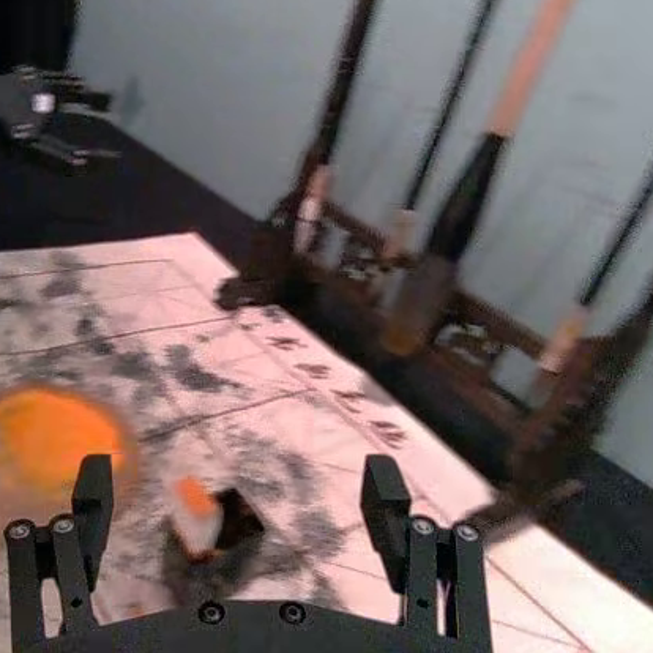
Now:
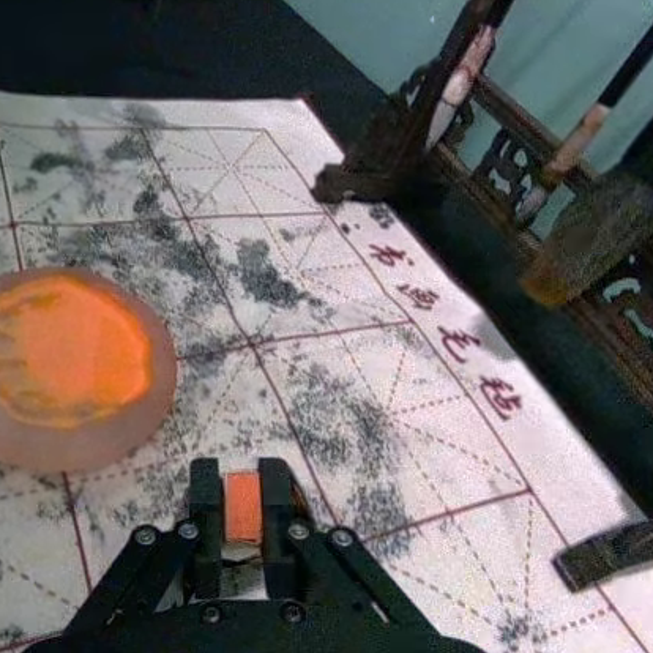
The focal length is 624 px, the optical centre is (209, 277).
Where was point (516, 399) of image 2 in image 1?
[401, 434]
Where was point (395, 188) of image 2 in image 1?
[279, 291]
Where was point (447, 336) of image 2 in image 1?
[340, 396]
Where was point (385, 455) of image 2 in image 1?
[312, 487]
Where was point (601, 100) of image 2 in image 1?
[404, 207]
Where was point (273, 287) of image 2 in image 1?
[199, 378]
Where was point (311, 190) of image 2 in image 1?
[216, 301]
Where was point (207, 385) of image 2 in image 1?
[165, 458]
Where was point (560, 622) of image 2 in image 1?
hidden
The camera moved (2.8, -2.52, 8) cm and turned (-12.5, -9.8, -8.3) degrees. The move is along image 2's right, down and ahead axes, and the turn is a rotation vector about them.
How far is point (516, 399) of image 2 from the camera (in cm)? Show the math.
In image 1: (401, 434)
Lens distortion: small
Corrected for the turn = (401, 434) rotated by (12.5, 9.8, 8.3) degrees = (500, 335)
Shift in y = 335 - 399 = -64 px
Pixels from centre = 335 - 277 = 58 px
Depth = (focal length · move down - pixels from centre · move ahead) / shift = (624 · (-2.52) - 58 · 8) / (-64) = (-1572.48 - 464) / (-64) = -2036.48 / (-64) = 31.8 cm
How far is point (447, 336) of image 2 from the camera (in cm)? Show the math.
In image 1: (340, 396)
Lens distortion: small
Corrected for the turn = (340, 396) rotated by (12.5, 9.8, 8.3) degrees = (443, 287)
Shift in y = 287 - 336 = -49 px
Pixels from centre = 287 - 277 = 10 px
Depth = (focal length · move down - pixels from centre · move ahead) / shift = (624 · (-2.52) - 10 · 8) / (-49) = (-1572.48 - 80) / (-49) = -1652.48 / (-49) = 33.7 cm
